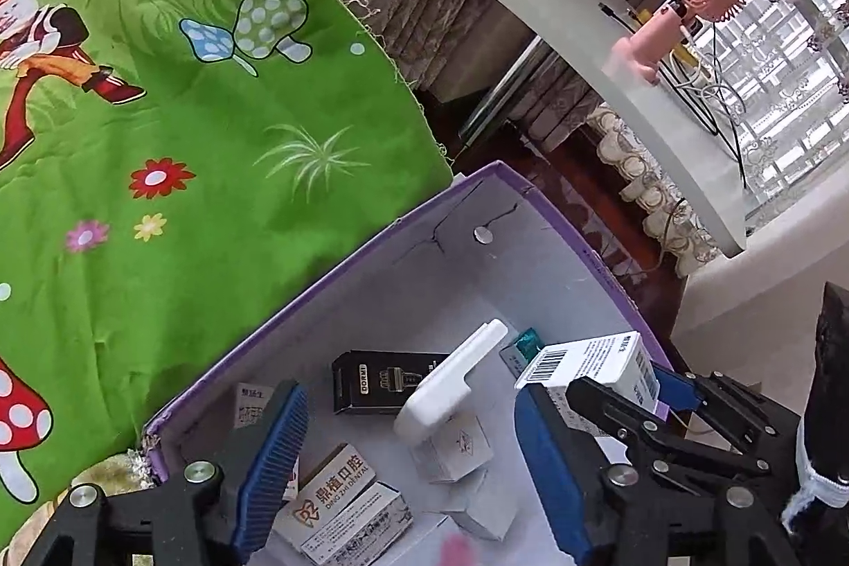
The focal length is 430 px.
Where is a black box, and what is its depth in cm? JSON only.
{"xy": [379, 384], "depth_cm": 27.8}
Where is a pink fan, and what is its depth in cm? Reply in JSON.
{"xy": [685, 6], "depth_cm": 31.7}
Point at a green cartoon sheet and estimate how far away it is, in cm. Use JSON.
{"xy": [91, 131], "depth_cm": 18.9}
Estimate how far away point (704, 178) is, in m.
0.32
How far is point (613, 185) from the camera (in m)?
1.45
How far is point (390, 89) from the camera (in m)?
0.28
